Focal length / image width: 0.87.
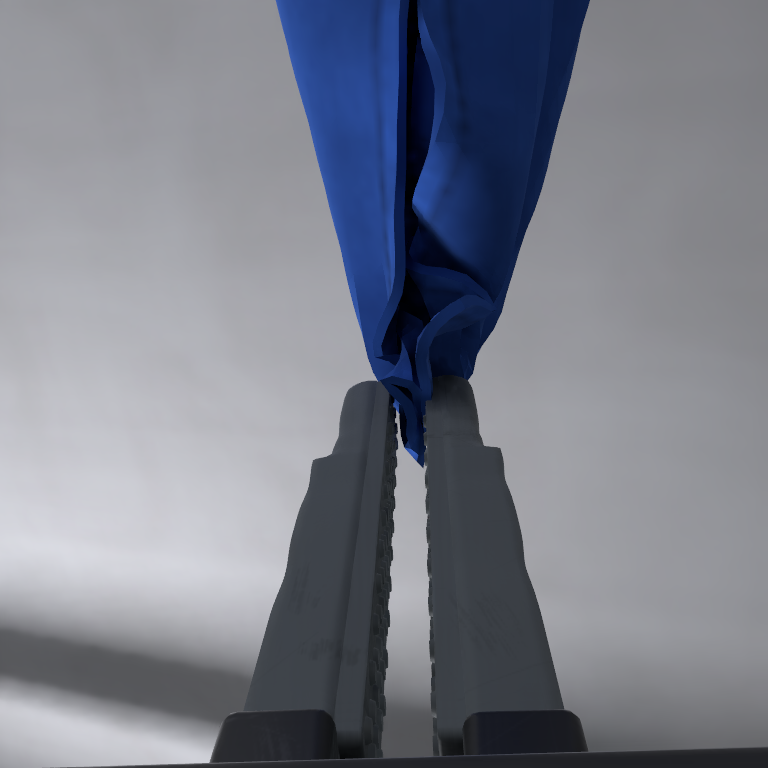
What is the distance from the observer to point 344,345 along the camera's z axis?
2.897 feet

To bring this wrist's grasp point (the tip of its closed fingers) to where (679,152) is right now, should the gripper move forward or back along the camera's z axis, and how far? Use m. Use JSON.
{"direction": "forward", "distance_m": 0.519}

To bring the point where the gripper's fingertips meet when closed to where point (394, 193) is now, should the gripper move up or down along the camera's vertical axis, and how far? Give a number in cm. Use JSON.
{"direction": "up", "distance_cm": 4.5}

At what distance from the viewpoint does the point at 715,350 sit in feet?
2.404

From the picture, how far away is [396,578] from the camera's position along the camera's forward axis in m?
0.968

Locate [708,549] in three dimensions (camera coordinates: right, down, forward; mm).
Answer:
(386, 197, 802)

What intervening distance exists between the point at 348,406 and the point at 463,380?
0.029m

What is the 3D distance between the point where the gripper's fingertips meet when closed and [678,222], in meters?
0.643

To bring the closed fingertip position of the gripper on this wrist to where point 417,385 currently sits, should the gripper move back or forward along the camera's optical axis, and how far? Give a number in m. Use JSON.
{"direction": "back", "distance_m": 0.020}

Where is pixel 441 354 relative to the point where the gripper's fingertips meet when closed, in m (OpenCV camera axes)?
(0.007, -0.013, -0.007)

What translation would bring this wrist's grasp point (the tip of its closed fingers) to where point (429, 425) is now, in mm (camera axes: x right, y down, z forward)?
(3, 2, -28)

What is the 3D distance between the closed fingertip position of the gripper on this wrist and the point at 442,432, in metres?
0.032

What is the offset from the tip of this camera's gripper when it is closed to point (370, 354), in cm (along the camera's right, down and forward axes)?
(-1.0, -1.4, 0.1)

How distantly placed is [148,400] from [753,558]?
0.843m

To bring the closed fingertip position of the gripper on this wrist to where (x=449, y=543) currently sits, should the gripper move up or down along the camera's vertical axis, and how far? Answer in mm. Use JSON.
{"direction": "down", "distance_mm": 18}

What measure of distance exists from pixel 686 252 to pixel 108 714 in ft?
4.222

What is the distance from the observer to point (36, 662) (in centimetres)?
132.1

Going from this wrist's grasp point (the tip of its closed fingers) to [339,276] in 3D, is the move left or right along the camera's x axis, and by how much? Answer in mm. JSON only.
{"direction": "left", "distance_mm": 63}

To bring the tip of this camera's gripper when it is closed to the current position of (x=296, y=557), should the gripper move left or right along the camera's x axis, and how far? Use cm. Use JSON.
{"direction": "left", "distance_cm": 2.0}

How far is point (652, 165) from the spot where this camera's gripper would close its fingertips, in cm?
64.1
